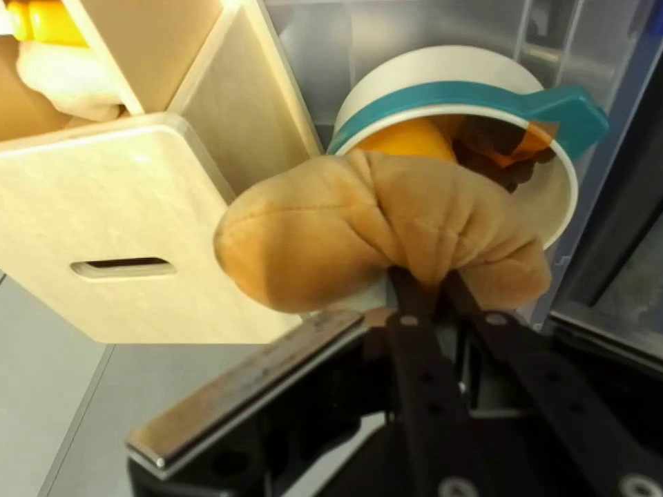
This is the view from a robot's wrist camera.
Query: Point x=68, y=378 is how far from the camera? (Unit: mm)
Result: 1242 mm.
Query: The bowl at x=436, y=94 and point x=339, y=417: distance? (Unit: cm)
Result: 14.7 cm.
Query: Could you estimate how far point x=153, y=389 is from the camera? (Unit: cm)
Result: 128.4 cm.
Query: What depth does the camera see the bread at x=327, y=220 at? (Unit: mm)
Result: 156 mm.
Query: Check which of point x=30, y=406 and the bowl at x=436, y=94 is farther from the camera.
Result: Point x=30, y=406.
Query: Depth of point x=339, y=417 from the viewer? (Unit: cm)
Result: 12.3 cm.
